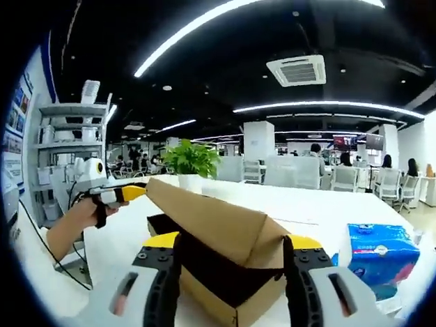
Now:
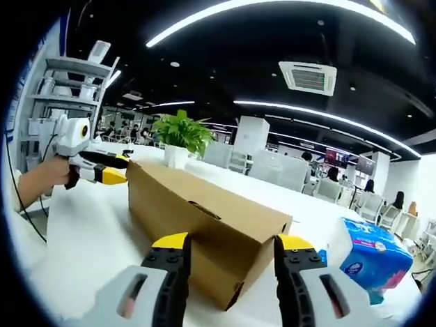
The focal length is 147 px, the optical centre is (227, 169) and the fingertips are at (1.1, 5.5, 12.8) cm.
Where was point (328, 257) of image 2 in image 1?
[339, 260]
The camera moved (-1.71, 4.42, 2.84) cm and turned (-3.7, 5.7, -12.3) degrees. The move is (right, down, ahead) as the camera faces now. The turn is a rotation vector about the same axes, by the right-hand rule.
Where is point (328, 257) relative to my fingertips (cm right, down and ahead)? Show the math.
In image 1: (339, 260)
Lens distortion: large, but it has little effect on this depth
Corrected for the turn = (339, 260) rotated by (3.7, -5.7, 12.3) degrees = (296, 260)
Disparity in x = 296 - 328 = -32 px
Pixels from centre = 296 - 227 = 69 px
Depth = (focal length × move right - pixels from centre × move ahead) / disparity = (147 × (-1.71) - 69 × 2.84) / (-32) = (-251.37 - 195.96) / (-32) = -447.33 / (-32) = 14.0 cm
Right of the camera ≈ 14.0 cm
Down from the camera ≈ 12.2 cm
Offset = (right, down, depth) - fingertips = (14.0, 12.2, 14.0) - (1.1, 5.5, 12.8) = (12.9, 6.7, 1.2) cm
Would the fingertips close on that exact spot? no
